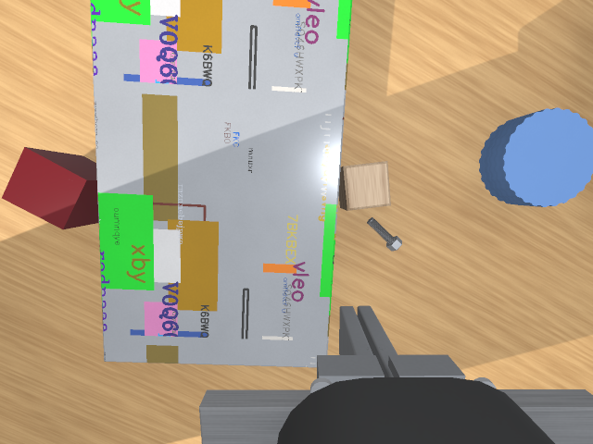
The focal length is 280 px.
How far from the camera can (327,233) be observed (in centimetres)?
12.7

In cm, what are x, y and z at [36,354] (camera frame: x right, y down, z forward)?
(-16.2, 8.3, 17.1)

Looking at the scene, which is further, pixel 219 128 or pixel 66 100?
pixel 66 100

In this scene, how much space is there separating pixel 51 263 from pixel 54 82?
0.103 metres

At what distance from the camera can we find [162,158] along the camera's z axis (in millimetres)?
121

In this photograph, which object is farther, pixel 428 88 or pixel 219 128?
pixel 428 88

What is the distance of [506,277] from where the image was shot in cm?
17.4

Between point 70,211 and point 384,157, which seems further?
point 384,157

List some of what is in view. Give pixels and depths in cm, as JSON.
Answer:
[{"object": "block", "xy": [364, 186], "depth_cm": 14.1}, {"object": "box", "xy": [218, 177], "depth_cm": 12.2}, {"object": "bolt", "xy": [385, 235], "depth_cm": 16.2}, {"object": "cap", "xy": [538, 158], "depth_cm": 14.6}]

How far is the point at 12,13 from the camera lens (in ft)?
0.482

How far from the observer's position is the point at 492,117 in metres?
0.161

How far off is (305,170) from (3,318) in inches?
8.07

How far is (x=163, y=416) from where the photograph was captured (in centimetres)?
17.9

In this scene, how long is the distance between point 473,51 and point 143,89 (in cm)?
17.5

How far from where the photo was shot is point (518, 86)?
6.27 inches

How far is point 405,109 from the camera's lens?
0.159 metres

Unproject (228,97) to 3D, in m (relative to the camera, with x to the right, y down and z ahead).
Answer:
(-0.029, -0.053, 0.118)

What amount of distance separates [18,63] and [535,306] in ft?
1.105
